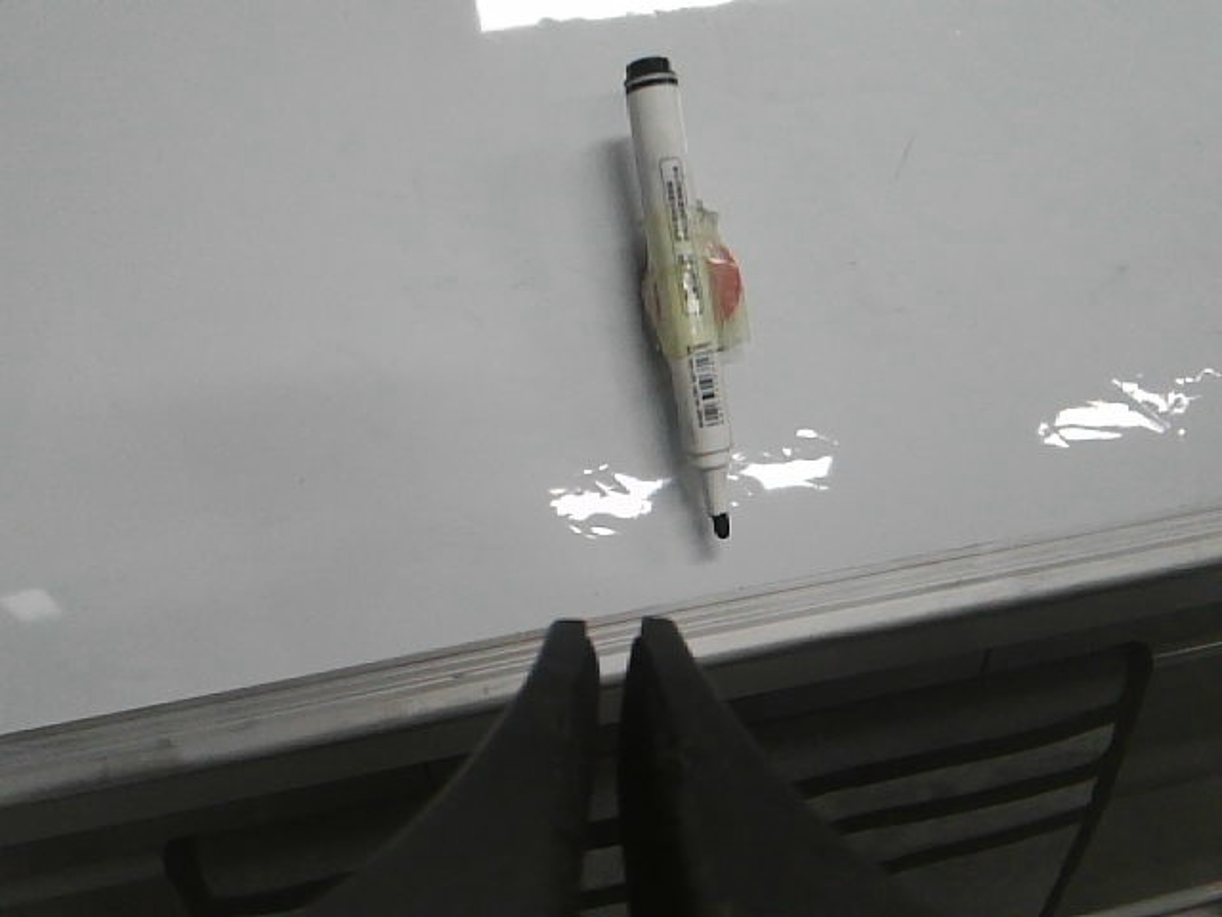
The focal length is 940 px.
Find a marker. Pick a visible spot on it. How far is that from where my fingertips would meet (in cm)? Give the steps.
Where the fingertips would meet: pixel (609, 688), depth ≈ 11.6 cm
Marker: pixel (684, 319), depth ≈ 25.8 cm
Forward = object depth - fingertip depth = 25.8 - 11.6 = 14.2 cm
Right of the fingertips ≈ 2.0 cm
Down from the fingertips ≈ -6.1 cm
Total distance = sqrt(forward^2 + right^2 + down^2) = sqrt(14.2^2 + 2.0^2 + (-6.1)^2) = 15.6 cm
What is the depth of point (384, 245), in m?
0.272
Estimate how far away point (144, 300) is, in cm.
26.4
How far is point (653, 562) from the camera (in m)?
0.282
